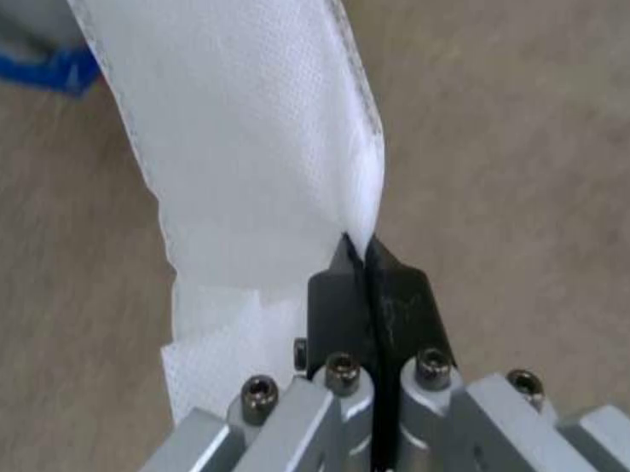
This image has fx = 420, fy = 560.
Q: Determine the distance from pixel x=2, y=270 to pixel x=16, y=220. Give it in cm.
A: roughly 3.7 cm
Q: between pixel x=77, y=184 and pixel x=150, y=396 which is further from camera
A: pixel x=77, y=184
Q: Which is at a greater distance from the camera, pixel x=8, y=384 or pixel x=86, y=213?
A: pixel x=86, y=213
Q: distance pixel x=150, y=396 and pixel x=86, y=411
Give it in cm.
A: roughly 4.7 cm
Q: camera distance: pixel x=86, y=411 less than pixel x=16, y=220? Reply YES or NO.
A: YES
Q: For this image, determine the depth of pixel x=2, y=270. Give it in cm.
A: roughly 35.1 cm
